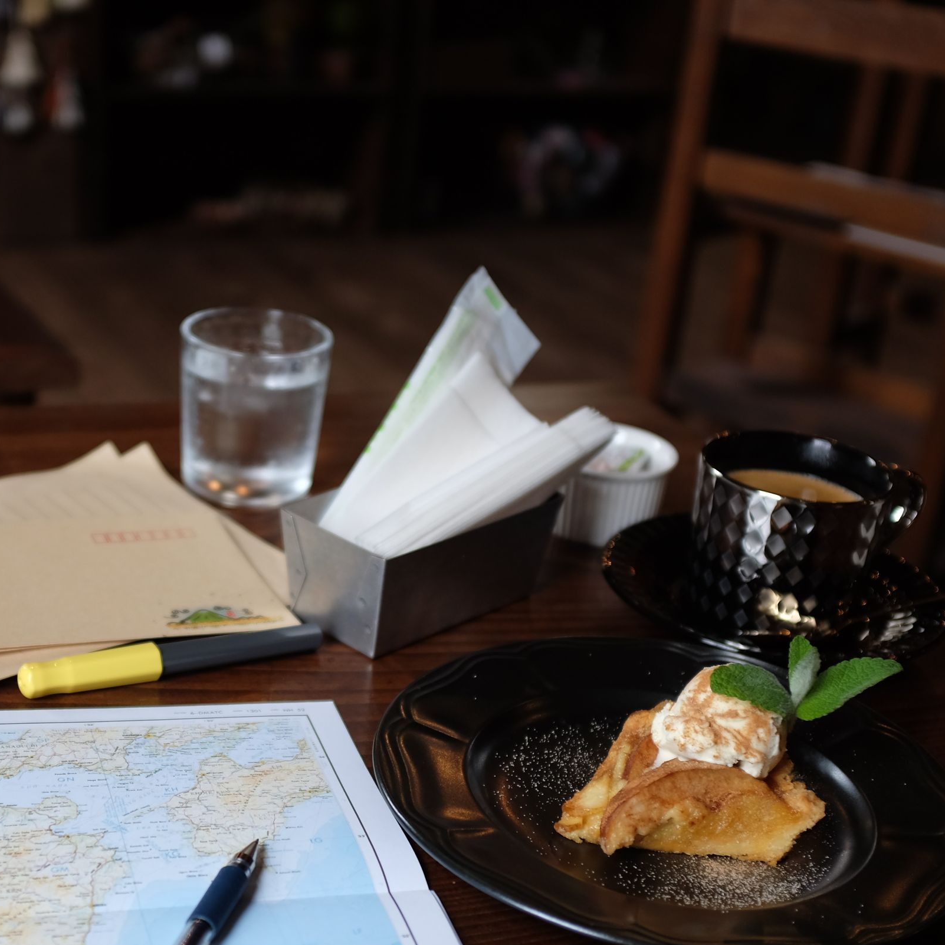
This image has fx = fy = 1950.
I need the length of the yellow highlighter @ [160, 658]. Measure in cm.
Answer:
12.2 centimeters
To pick up the glass of water @ [252, 404], how wide is it across? Measure in cm.
Answer:
6.7 centimeters
need width of the yellow highlighter @ [160, 658]
Measure in cm.
Answer:
1.3 centimeters
